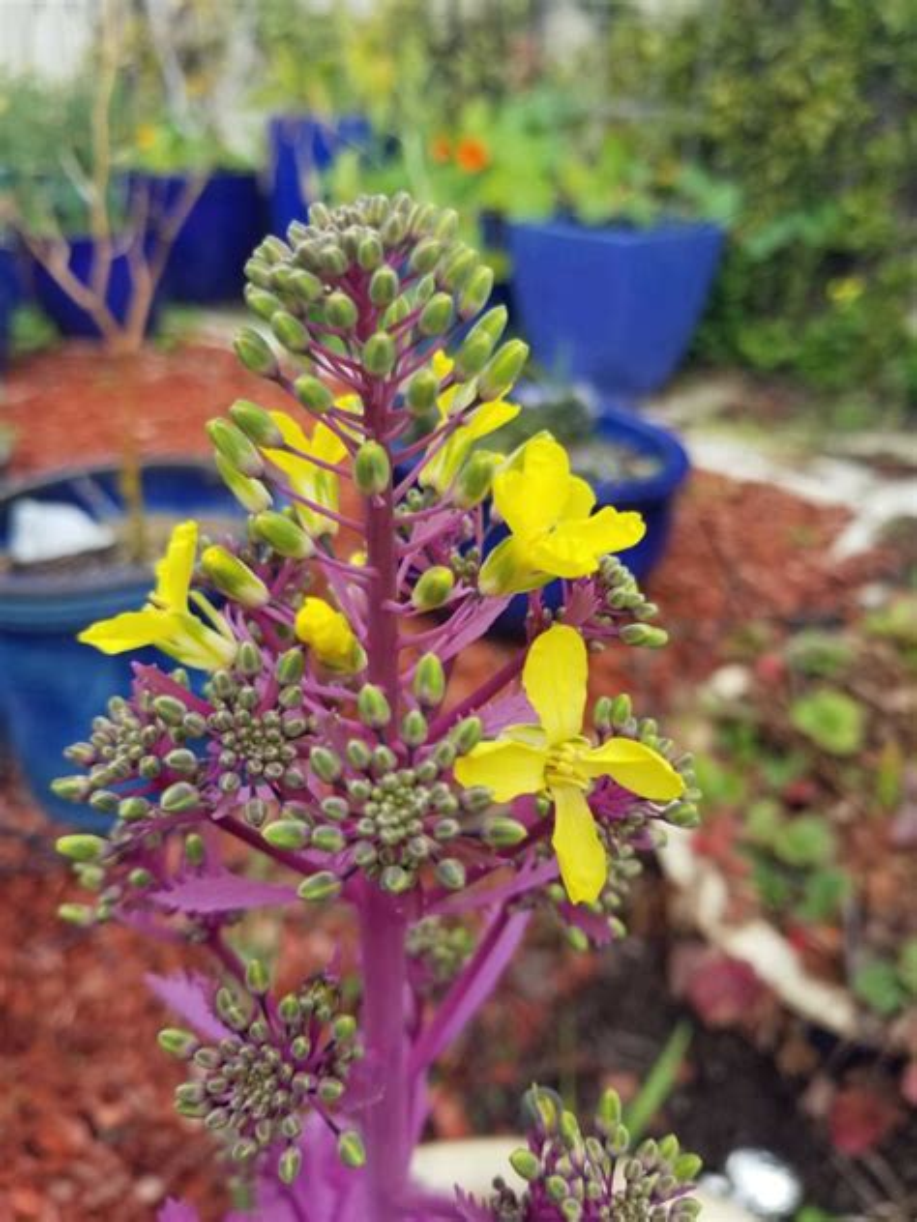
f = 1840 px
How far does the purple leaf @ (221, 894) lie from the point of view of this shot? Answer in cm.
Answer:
25.0 centimeters
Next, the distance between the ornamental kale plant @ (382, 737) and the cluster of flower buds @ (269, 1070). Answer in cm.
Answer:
4.8 centimeters
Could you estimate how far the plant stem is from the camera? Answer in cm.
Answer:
26.7 centimeters
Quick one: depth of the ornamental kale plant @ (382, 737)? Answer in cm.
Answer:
23.5 centimeters
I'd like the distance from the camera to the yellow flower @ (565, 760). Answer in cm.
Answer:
23.0 centimeters
